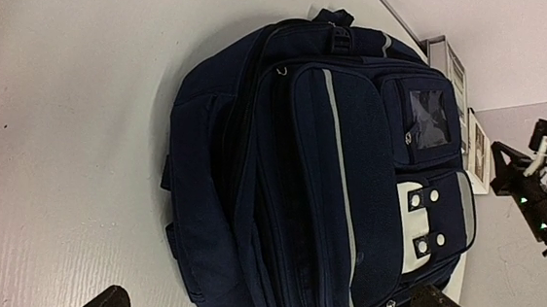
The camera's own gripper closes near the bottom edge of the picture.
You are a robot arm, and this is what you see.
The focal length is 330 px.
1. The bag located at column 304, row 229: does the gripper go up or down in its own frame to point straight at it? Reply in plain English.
Move down.
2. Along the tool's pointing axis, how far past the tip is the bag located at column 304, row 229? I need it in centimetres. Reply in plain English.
About 12.8 cm, forward only.
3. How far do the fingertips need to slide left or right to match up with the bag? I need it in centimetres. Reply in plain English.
Estimate: 2.1 cm to the right.
